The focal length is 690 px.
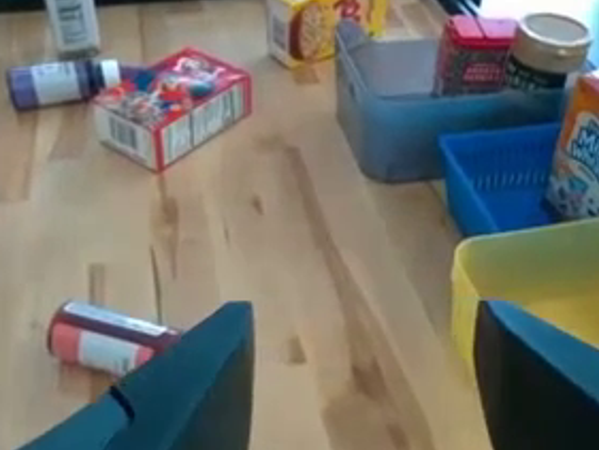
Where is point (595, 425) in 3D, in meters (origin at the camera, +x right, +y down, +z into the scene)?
(0.030, 0.021, 0.070)

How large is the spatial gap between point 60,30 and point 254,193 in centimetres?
28.2

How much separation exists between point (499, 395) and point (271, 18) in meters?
0.628

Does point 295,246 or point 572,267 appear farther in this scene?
point 295,246

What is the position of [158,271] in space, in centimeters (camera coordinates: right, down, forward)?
(-9.8, 3.2, 48.4)

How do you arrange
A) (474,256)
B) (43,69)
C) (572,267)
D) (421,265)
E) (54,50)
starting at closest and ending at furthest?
(474,256)
(572,267)
(421,265)
(43,69)
(54,50)

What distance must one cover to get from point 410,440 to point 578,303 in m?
0.166

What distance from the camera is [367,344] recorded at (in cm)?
44.2

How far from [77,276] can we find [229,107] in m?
0.205

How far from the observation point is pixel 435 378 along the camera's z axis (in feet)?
1.390

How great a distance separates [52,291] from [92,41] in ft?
1.048

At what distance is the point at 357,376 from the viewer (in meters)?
0.424

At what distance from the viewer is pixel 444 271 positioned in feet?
1.611

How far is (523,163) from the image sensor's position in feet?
1.784

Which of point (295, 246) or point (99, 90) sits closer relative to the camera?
point (295, 246)

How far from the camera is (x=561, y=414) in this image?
0.077 metres

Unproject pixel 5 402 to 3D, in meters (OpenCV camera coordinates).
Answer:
(-0.171, 0.103, 0.404)

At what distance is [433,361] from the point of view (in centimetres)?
43.3

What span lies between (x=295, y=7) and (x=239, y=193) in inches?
8.12

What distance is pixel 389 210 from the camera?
53.9cm

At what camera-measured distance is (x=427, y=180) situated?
1.853 feet

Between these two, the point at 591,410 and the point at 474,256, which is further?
the point at 474,256

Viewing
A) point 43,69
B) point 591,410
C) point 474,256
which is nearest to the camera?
point 591,410
